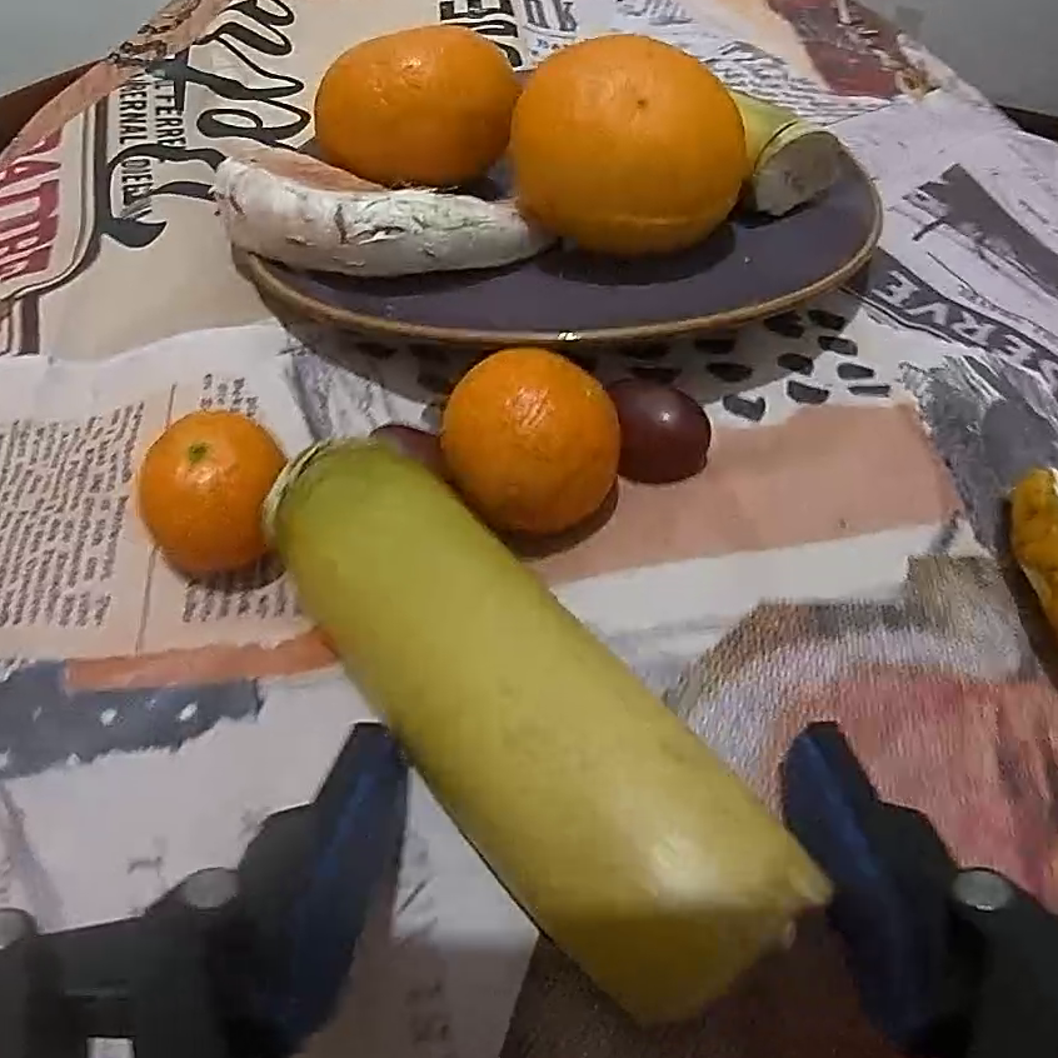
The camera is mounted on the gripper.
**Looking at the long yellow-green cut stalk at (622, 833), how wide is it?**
Roughly 32 mm.

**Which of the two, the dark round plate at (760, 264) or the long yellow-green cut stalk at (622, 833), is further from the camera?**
That's the dark round plate.

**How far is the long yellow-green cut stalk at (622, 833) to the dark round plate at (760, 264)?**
Approximately 162 mm.

